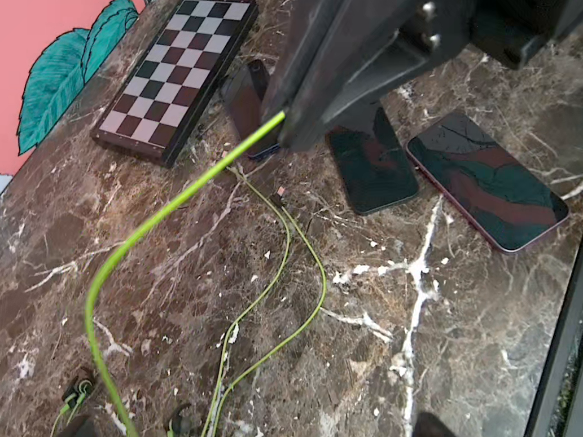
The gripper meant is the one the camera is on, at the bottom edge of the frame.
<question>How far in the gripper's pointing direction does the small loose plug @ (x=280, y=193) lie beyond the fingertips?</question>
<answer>34.0 centimetres.</answer>
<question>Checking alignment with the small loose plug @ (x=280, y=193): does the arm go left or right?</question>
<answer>Right.</answer>
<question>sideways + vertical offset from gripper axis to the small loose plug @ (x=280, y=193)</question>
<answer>Right by 3.2 centimetres; down by 8.6 centimetres.</answer>
